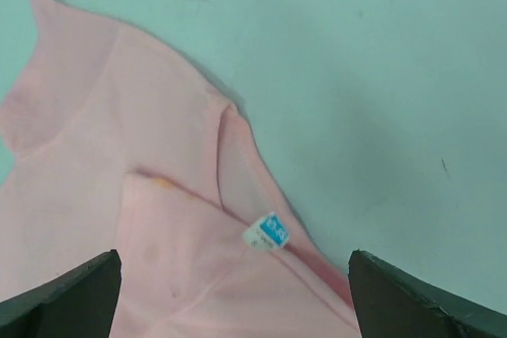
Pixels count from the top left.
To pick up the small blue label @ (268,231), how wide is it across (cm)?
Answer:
2.9cm
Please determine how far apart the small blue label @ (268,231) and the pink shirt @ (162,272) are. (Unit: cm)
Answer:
10.6cm
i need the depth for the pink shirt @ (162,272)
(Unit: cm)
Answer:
33.0cm
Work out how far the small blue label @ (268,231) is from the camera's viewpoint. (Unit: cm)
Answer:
27.8cm
